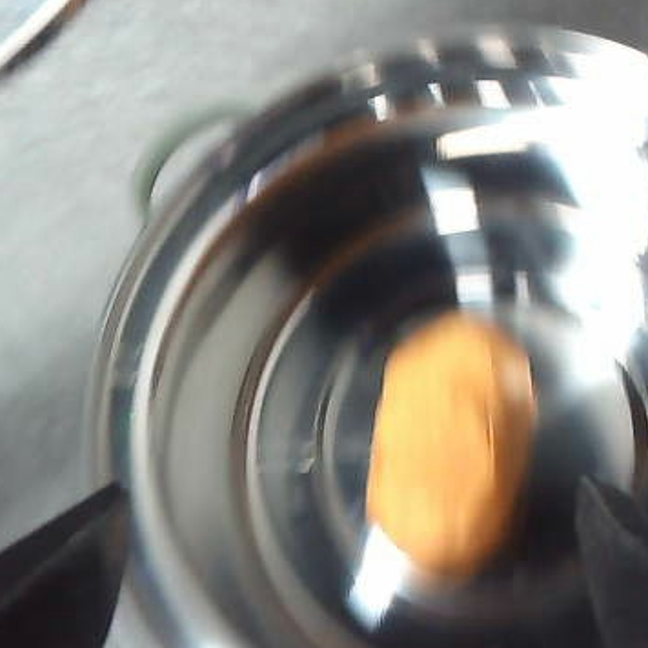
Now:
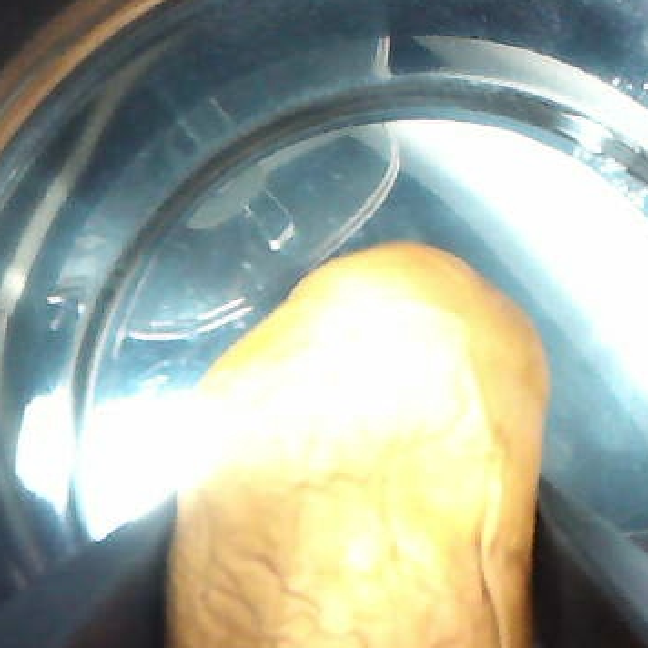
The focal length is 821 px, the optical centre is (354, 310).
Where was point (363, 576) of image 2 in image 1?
[428, 421]
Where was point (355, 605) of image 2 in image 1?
[426, 429]
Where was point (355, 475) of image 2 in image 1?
[427, 396]
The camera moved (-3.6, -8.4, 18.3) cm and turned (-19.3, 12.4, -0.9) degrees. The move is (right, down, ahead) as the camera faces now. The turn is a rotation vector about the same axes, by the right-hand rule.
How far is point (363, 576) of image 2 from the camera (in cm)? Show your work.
In image 1: (428, 421)
Lens distortion: small
Corrected for the turn = (428, 421) rotated by (19.3, -12.4, 0.9) degrees = (248, 140)
Parallax in y = 140 - 576 = -436 px
Pixels from centre = 140 - 310 = -170 px
Depth = (focal length × move down - pixels from centre × move ahead) / parallax = (821 × (-8.4) - (-170) × 18.3) / (-436) = (-6896.4 - (-3111)) / (-436) = -3785.4 / (-436) = 8.7 cm
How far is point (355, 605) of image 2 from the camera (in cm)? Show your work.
In image 1: (426, 429)
Lens distortion: small
Corrected for the turn = (426, 429) rotated by (19.3, -12.4, 0.9) degrees = (246, 148)
Parallax in y = 148 - 605 = -457 px
Pixels from centre = 148 - 310 = -162 px
Depth = (focal length × move down - pixels from centre × move ahead) / parallax = (821 × (-8.4) - (-162) × 18.3) / (-457) = (-6896.4 - (-2964.6)) / (-457) = -3931.8 / (-457) = 8.6 cm
